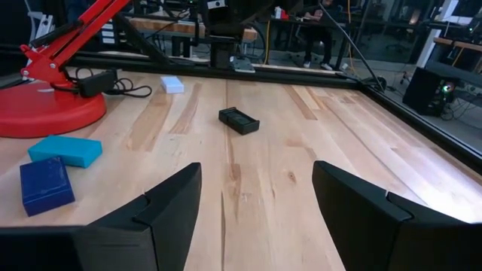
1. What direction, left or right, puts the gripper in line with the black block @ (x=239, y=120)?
left
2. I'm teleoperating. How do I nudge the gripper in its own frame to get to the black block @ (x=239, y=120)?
1.3 cm left, then 5.8 cm down, then 27.1 cm forward
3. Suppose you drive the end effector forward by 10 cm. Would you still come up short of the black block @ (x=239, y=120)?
yes
